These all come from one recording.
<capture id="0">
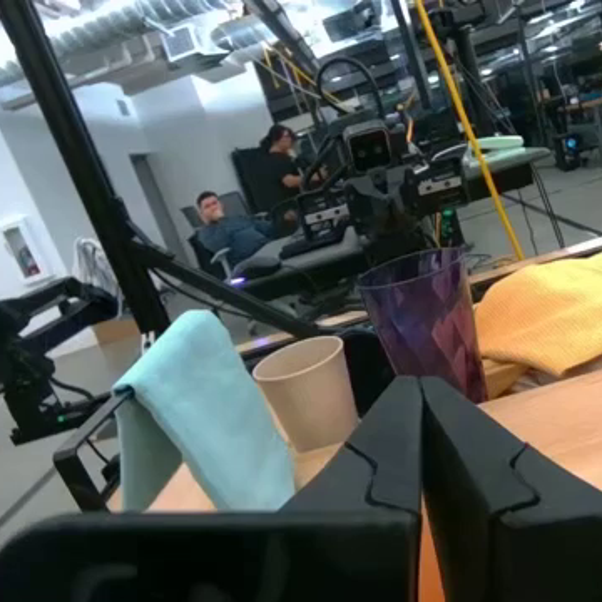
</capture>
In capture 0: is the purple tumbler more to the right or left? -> Right
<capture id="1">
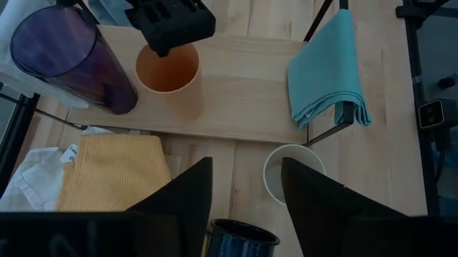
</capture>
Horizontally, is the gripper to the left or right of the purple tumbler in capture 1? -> Right
